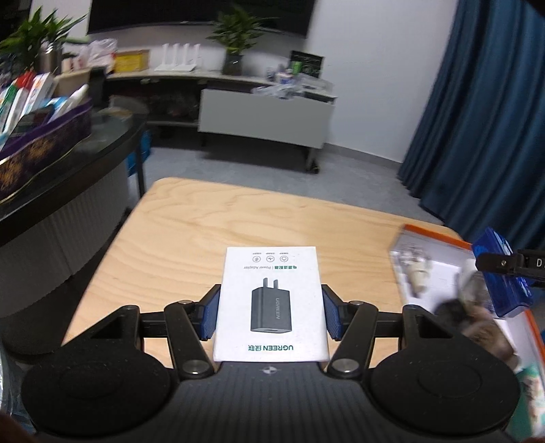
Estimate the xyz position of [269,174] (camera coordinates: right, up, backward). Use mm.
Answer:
(-9, 301, -1266)

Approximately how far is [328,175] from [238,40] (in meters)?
0.897

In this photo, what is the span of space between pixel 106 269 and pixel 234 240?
0.509 feet

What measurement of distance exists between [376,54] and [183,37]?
3.846 ft

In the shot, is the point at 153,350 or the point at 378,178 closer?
the point at 153,350

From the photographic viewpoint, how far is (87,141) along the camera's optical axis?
31.2 cm

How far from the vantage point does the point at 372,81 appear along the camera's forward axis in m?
1.321

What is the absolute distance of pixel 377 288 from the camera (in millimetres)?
288

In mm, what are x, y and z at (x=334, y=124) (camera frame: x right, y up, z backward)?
(428, 735, -1555)

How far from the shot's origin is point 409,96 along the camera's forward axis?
1347mm

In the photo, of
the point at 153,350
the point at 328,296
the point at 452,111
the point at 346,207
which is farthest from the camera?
the point at 452,111

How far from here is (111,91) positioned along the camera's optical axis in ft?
3.258

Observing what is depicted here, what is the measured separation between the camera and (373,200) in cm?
130.2

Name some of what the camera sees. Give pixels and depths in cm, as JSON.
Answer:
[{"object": "wooden table", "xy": [191, 232], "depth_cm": 30.0}, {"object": "dark counter", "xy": [68, 177], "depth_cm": 23.8}, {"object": "white UGREEN power adapter box", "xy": [271, 303], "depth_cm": 12.8}, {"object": "TV stand", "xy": [259, 116], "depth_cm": 106.8}, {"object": "tray", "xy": [439, 239], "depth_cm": 31.9}]

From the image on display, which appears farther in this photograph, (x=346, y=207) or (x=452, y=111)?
(x=452, y=111)

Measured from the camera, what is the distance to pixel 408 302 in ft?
0.900

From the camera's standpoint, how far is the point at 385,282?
11.69 inches

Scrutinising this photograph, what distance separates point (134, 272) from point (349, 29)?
1.650 metres
